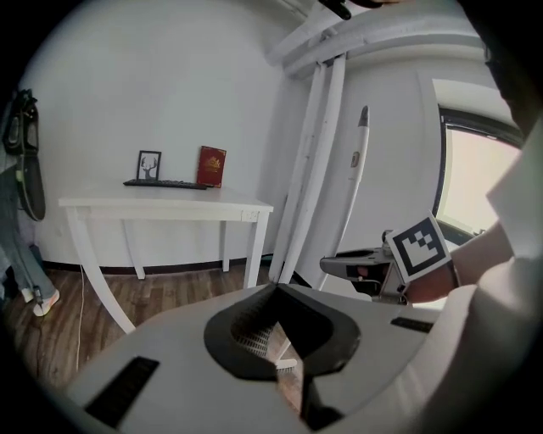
### Do you see a black keyboard anywhere?
yes

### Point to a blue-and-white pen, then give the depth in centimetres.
not found

### Ranking the red book and pixel 276,193 by distance from the camera, which comes out farther?
pixel 276,193

### How far off is pixel 380,140 from pixel 309,264? Roughly is fine.
106 cm

### So how far is pixel 312,151 from pixel 270,119? Roughly is fine.
51 cm

